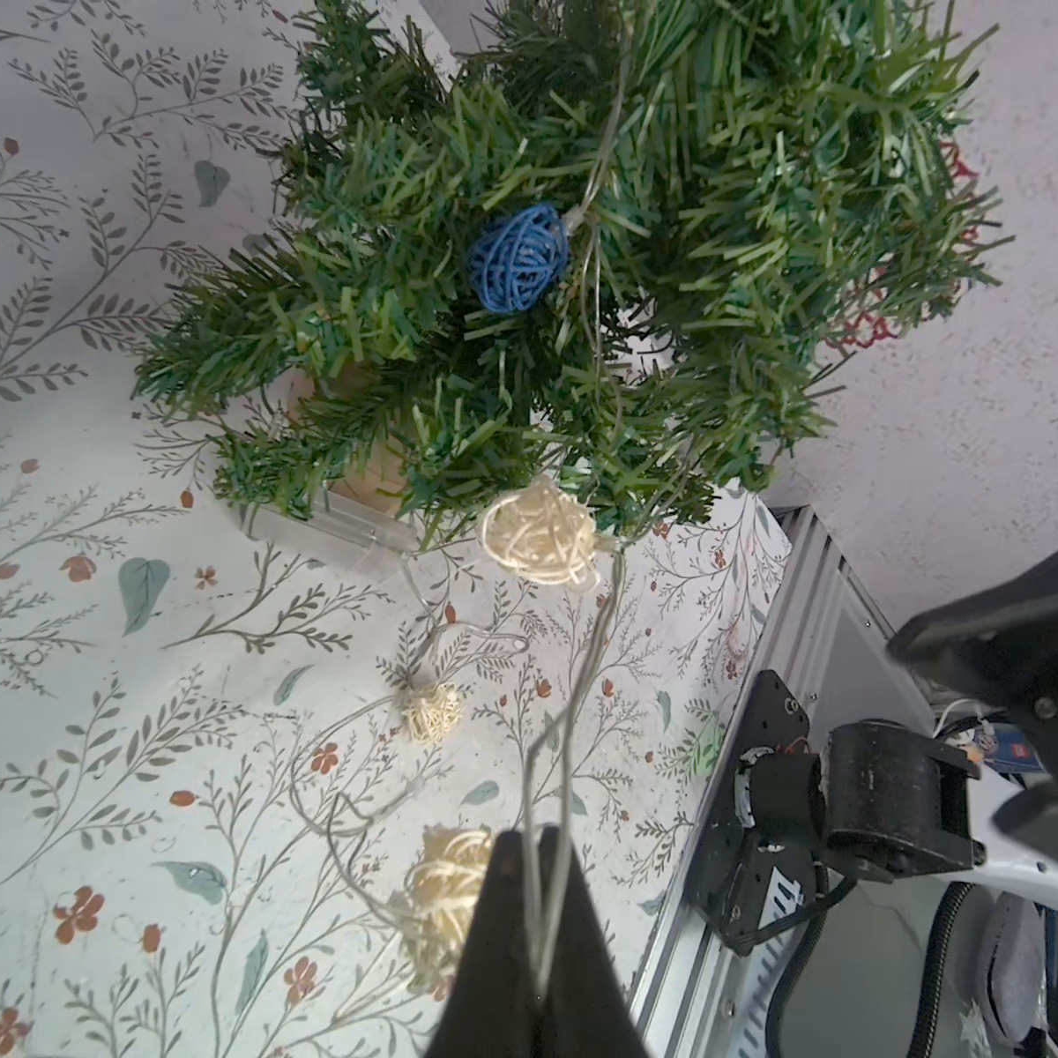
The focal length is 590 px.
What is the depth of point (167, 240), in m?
0.313
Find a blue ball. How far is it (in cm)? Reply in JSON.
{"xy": [519, 255], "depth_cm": 16.4}
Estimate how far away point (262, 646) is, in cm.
29.0
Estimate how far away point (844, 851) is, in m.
0.384
